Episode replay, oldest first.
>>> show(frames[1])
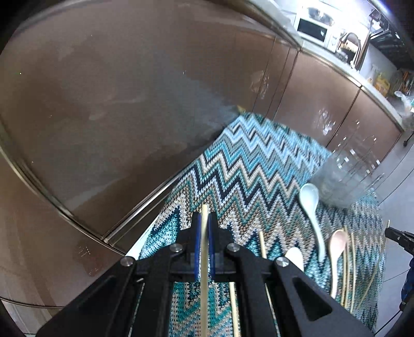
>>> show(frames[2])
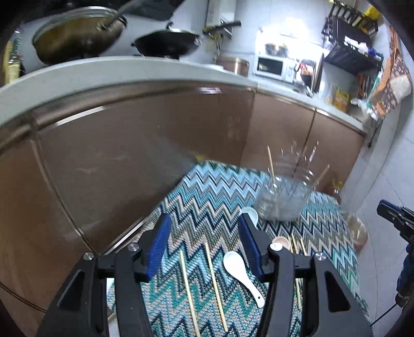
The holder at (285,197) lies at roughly 341 millimeters from the camera.
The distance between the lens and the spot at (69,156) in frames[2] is 173 millimeters.
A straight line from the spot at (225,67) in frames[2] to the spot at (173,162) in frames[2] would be 1240 millimeters long.
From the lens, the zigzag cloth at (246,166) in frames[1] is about 303 millimeters away.
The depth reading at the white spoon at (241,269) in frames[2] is 268 millimeters.
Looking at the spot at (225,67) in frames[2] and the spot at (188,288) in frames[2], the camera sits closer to the spot at (188,288) in frames[2].
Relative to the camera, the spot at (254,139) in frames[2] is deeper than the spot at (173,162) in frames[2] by 722 millimeters.
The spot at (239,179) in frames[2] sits 540 millimeters from the camera.
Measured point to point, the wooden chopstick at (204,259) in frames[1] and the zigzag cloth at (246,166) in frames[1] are 225 millimeters apart.
